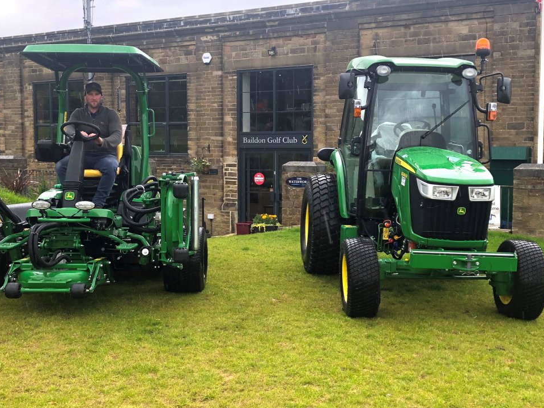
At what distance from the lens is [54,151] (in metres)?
6.40

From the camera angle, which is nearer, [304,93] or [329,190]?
[329,190]

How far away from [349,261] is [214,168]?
11.9m

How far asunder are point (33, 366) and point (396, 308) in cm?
341

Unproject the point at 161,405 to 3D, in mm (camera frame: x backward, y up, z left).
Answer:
(-3607, -1237, 681)

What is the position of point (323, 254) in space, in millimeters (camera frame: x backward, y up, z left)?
(-7050, -599, -612)

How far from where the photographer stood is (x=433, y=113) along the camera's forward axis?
6181mm

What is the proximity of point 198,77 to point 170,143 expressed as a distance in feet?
7.11

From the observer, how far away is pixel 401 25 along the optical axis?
1424 cm

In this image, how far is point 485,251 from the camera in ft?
18.2

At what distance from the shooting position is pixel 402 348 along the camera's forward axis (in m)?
4.71

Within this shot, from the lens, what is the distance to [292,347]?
4.68m

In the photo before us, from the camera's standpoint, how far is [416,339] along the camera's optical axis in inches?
194

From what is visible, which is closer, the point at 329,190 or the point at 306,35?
the point at 329,190

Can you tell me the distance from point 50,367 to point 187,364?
38.6 inches

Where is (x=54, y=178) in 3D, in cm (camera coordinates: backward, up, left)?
(-1786, 78, 670)

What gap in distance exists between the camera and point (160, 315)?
5.54 meters

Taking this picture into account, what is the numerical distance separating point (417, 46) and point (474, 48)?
4.22ft

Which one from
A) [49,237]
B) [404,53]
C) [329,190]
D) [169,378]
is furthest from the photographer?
[404,53]

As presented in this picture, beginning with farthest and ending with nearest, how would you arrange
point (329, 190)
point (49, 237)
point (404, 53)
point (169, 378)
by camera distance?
point (404, 53)
point (329, 190)
point (49, 237)
point (169, 378)

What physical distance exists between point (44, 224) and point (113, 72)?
2453mm

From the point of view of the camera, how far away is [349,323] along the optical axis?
530 cm

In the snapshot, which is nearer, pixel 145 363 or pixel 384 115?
pixel 145 363
